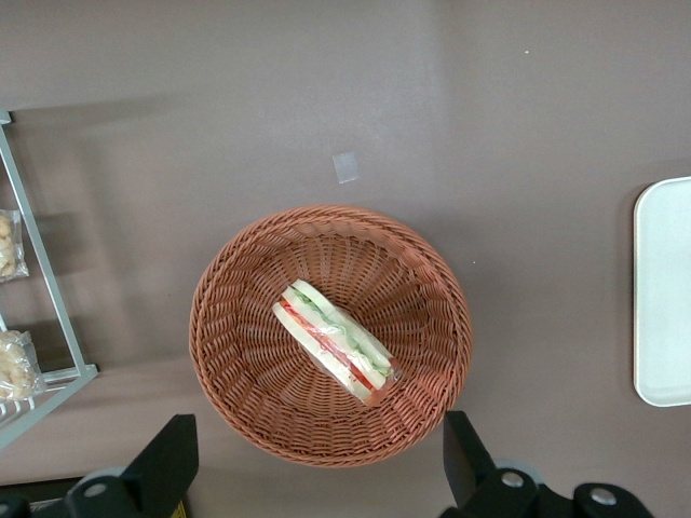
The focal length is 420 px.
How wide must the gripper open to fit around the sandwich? 5.5 cm
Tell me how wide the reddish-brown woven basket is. 29.5 cm
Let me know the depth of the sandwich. 39.8 cm
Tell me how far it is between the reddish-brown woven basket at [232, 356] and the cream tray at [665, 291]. 49.6 cm
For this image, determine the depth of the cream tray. 46.7 cm
